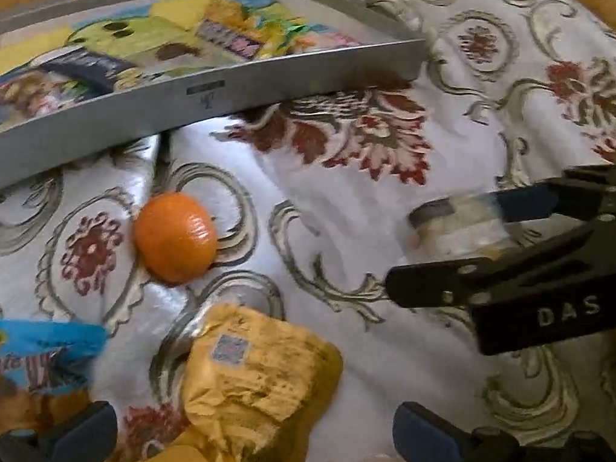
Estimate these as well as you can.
Which way must the blue snack packet near (28,361) move to reach the orange near (176,237), left or right?
Right.
On screen, must the orange near (176,237) move down or up to reach the crumpled gold packet near (258,398)?
Down.
To get the grey tray near (161,110) over to the blue snack packet near (28,361), would it have to go right or left in the image?
Left.
What horizontal direction, left or right, takes the grey tray near (161,110) to the crumpled gold packet near (258,398) in this picture?
Right.
In this wrist-camera image, is the blue snack packet near (28,361) closer to the camera than the grey tray near (161,110) or farther from it?
Closer.
Regarding the picture, is the blue snack packet near (28,361) down or up from the grey tray near (161,110)?
Down.
Is the measured width of the orange near (176,237) below 3 inches?
Yes.
